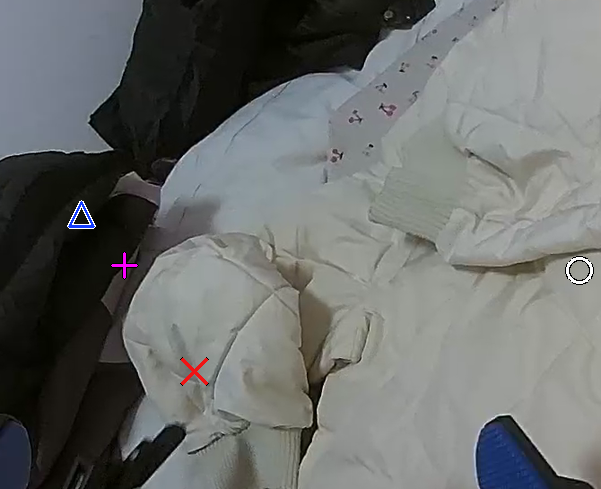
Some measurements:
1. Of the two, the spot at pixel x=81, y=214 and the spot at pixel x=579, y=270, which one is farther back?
The spot at pixel x=81, y=214
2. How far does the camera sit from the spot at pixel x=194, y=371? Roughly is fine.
Approximately 36 cm
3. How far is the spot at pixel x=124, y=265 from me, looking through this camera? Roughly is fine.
Approximately 43 cm
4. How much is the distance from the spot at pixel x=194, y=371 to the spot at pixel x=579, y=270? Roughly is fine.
Approximately 25 cm
